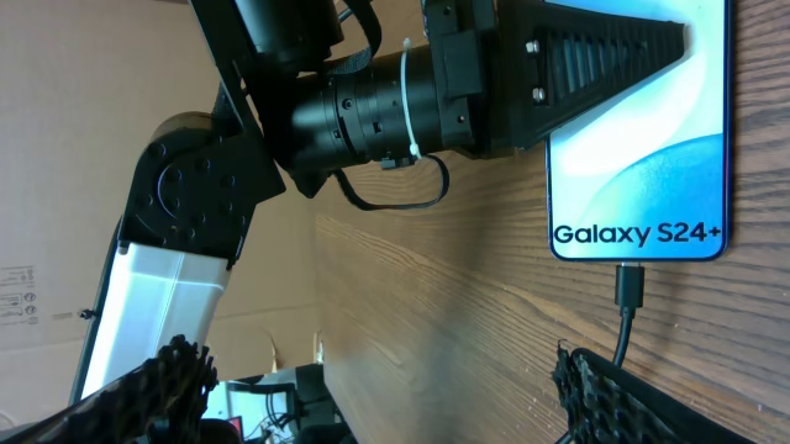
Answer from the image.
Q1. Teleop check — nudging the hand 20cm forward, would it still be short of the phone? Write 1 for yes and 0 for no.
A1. 0

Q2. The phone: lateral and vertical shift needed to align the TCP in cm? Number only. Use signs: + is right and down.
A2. (12, -2)

